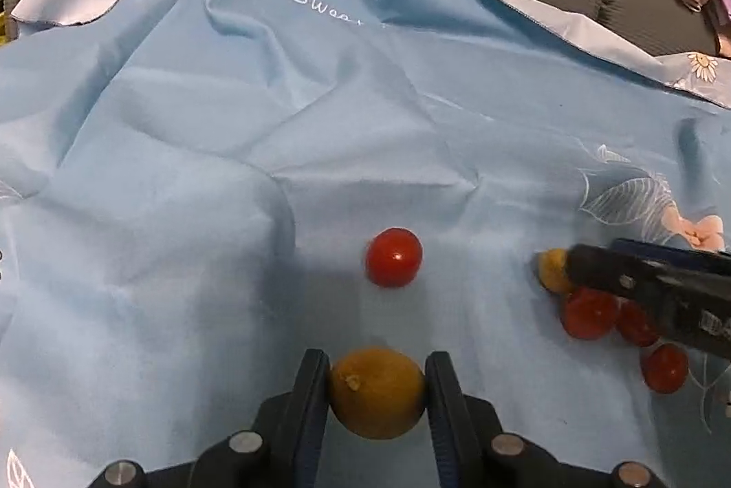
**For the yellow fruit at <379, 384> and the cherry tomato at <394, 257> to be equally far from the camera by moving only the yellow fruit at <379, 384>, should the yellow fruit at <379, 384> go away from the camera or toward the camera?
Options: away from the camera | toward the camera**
away from the camera

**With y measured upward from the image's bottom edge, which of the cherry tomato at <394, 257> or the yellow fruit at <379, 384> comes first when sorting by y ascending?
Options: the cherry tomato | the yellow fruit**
the yellow fruit

